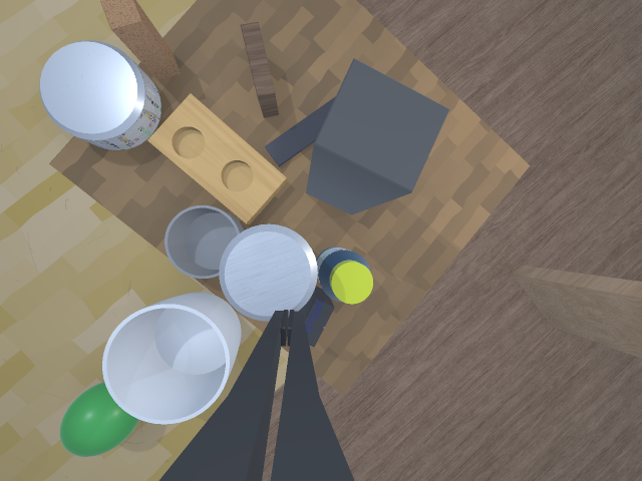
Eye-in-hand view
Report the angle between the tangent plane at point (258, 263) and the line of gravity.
90°.
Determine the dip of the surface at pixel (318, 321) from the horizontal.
0°.
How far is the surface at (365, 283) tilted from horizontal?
0°.
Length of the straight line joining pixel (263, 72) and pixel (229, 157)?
8 cm.
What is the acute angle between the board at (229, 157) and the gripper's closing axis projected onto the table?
39°.
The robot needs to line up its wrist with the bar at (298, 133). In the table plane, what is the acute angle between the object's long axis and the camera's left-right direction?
36°.
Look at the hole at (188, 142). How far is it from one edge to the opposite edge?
3 cm.
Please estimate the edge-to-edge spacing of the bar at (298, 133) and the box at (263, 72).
2 cm.
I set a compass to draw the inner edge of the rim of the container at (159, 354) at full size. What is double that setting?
9 cm.
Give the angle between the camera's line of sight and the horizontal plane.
85°.
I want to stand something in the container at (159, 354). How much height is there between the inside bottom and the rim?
6 cm.
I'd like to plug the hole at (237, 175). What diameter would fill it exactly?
3 cm.
